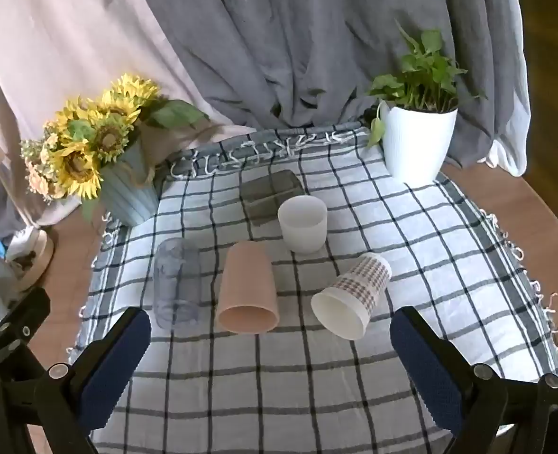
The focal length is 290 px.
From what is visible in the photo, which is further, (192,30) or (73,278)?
(73,278)

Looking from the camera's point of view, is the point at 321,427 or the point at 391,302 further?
the point at 391,302

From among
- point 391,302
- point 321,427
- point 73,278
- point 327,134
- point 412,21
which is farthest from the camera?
point 327,134

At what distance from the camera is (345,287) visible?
1.007ft

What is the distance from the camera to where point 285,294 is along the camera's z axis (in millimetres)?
386

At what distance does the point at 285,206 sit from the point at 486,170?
1.474 ft

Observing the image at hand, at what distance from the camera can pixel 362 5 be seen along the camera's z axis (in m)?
0.408

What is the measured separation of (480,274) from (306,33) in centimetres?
47.9

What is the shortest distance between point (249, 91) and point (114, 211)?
13.73 inches

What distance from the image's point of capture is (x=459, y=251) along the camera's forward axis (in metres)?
0.378

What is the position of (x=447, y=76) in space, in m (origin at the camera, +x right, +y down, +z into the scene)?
(0.255, -0.224, 0.343)

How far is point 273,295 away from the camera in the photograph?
33.5 centimetres

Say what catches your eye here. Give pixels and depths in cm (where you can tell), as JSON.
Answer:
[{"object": "dark mesh holder", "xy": [270, 195]}, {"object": "checked cloth", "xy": [265, 421], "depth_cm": 27.2}, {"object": "potted plant", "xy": [419, 136], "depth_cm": 41.1}]

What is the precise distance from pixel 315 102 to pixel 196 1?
309 mm

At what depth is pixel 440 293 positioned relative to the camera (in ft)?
1.120

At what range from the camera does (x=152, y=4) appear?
40.3cm

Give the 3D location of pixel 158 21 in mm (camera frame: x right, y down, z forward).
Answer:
(-238, -411, 440)

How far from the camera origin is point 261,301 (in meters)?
0.315
